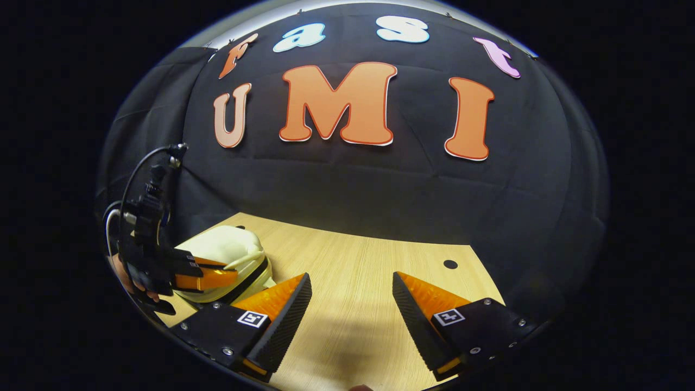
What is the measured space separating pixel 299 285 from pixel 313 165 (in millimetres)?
481

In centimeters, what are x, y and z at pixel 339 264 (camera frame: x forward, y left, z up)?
(51.3, 3.6, -22.7)

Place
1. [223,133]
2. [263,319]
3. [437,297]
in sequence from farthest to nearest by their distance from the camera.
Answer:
[223,133] > [437,297] > [263,319]

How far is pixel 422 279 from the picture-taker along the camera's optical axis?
449mm

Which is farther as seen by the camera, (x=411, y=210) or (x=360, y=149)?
(x=411, y=210)

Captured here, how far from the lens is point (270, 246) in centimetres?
56.7

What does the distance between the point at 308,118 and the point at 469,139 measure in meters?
0.488

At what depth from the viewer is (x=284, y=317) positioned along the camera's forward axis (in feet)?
0.247

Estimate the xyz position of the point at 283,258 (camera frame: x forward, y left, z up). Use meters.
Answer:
(0.518, 0.219, -0.215)

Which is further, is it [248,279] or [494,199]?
[494,199]

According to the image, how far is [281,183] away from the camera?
2.006 feet

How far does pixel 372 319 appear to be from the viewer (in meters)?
0.319

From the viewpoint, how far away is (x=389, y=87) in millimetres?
383

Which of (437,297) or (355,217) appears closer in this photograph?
(437,297)

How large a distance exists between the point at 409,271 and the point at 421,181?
32.0 cm

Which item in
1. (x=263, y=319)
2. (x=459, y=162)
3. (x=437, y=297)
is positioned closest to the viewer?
(x=263, y=319)

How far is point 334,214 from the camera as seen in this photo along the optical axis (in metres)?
0.636

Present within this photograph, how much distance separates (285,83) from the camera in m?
0.425

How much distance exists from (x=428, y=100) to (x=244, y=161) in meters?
0.694

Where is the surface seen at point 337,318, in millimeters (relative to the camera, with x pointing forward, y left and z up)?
(319, 29, -310)

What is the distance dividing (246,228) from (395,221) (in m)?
0.614

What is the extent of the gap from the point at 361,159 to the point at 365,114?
155 millimetres

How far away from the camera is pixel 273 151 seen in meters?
0.549
